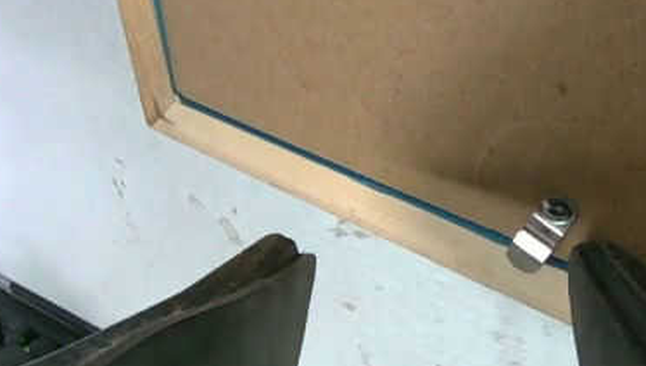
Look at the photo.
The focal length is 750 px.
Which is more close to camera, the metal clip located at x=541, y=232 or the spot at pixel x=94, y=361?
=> the spot at pixel x=94, y=361
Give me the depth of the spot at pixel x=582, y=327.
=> ~13.2 cm
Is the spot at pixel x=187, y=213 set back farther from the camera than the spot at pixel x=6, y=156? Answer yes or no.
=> no
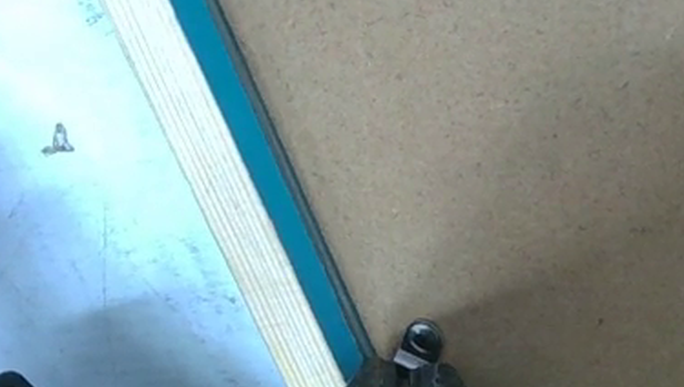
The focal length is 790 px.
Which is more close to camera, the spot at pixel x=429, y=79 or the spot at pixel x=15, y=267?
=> the spot at pixel x=429, y=79
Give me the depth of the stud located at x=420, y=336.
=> ~13.3 cm
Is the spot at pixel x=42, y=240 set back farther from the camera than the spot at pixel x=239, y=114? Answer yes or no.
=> yes
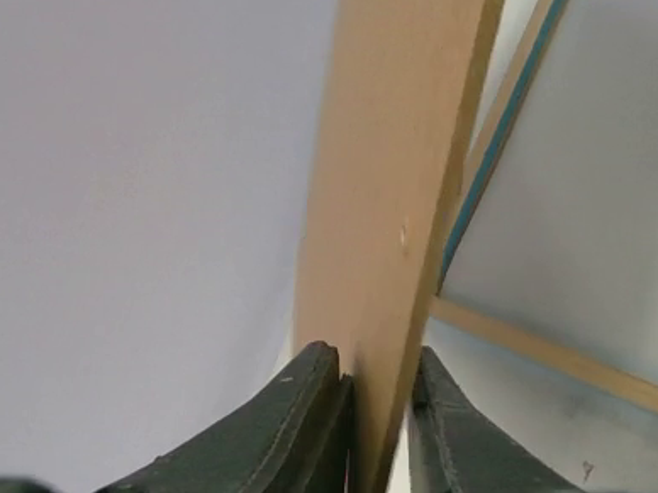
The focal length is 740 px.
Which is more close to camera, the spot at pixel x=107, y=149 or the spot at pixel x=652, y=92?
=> the spot at pixel x=652, y=92
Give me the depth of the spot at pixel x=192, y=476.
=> ~8.1 cm
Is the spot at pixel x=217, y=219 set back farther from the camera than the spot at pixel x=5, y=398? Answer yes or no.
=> yes
